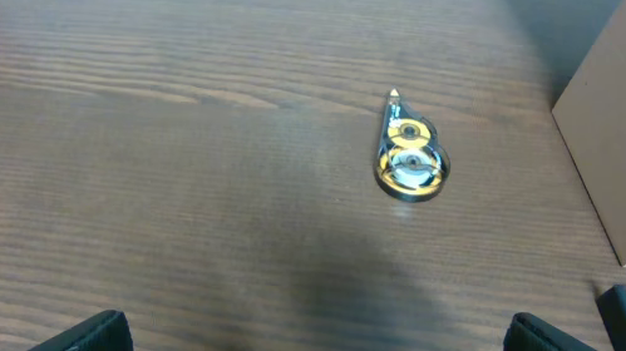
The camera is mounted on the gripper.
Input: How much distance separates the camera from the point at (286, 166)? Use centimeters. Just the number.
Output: 27.0
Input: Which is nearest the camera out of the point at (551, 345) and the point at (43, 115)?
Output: point at (551, 345)
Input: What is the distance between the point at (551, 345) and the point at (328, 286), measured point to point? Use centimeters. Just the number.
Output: 14.9
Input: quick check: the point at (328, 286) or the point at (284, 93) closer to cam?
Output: point at (328, 286)
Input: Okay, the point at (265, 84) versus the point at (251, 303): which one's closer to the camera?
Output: point at (251, 303)
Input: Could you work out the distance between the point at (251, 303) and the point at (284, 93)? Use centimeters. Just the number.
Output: 16.8
